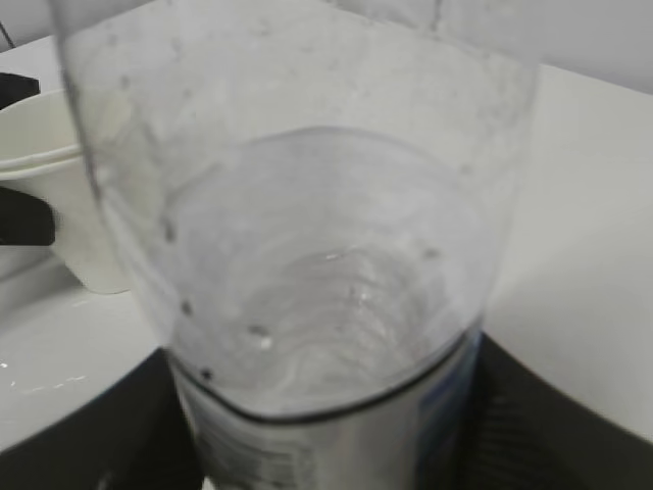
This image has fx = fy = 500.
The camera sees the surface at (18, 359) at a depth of 9.8 in.
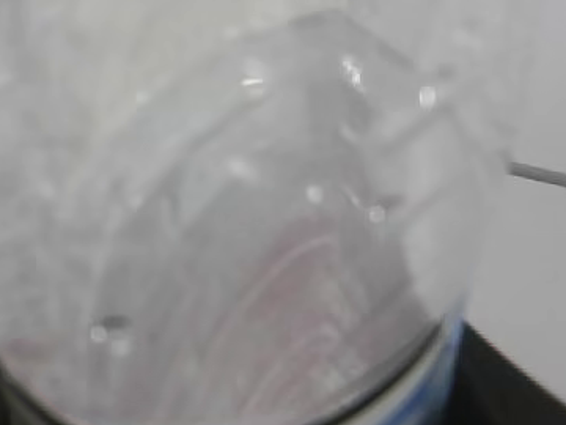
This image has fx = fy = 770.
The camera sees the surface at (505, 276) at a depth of 14.2 in.
